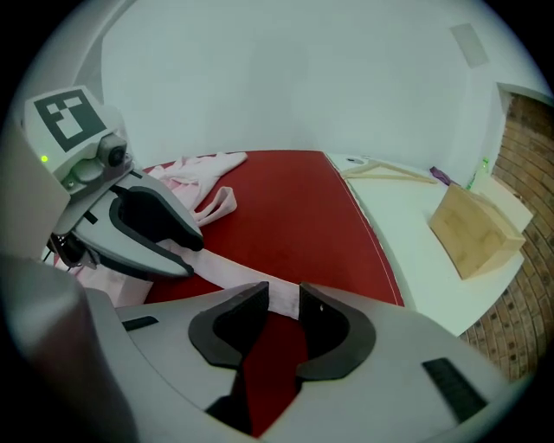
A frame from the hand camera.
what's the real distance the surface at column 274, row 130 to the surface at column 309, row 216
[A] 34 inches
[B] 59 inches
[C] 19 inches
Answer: C
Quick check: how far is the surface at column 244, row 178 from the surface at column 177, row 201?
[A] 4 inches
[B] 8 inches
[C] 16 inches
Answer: B
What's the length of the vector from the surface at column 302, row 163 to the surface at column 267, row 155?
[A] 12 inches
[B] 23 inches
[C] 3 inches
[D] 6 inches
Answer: D
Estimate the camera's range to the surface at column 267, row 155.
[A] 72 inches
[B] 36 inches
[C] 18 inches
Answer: C
